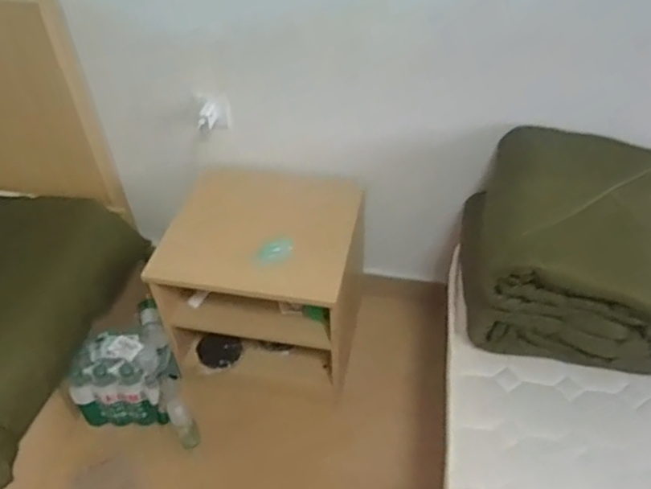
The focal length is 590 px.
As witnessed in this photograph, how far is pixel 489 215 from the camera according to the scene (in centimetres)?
147.5

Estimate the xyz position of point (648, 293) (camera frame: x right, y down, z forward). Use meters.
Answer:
(0.644, 0.098, 1.166)

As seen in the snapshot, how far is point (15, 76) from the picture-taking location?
1871mm

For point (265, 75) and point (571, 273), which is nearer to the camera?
point (571, 273)

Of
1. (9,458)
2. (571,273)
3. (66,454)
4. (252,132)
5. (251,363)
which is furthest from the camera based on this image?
(252,132)

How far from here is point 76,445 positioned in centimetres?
154.9

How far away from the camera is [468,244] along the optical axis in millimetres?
1508

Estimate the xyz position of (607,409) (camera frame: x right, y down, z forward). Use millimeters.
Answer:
(639, 374, 1328)

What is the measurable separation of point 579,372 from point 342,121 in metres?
0.957

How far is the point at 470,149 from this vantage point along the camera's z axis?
1.584 meters

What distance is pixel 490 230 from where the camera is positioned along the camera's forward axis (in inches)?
56.35

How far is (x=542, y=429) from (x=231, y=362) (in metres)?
0.909

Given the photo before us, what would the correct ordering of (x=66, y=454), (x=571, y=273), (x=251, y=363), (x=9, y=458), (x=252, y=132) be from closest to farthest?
(x=571, y=273) → (x=9, y=458) → (x=66, y=454) → (x=251, y=363) → (x=252, y=132)

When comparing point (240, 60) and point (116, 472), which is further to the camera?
point (240, 60)

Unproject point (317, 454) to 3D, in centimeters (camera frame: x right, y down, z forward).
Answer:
(-2.5, 63.4, 176.7)

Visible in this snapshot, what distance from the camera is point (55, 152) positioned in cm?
201.4

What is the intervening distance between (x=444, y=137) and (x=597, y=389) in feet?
2.445

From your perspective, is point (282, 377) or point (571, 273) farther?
point (282, 377)

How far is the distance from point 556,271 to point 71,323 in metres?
1.299

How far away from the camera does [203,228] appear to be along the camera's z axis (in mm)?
1637

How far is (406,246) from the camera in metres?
1.844

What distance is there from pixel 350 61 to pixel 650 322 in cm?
103.8

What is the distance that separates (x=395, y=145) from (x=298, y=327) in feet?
1.968
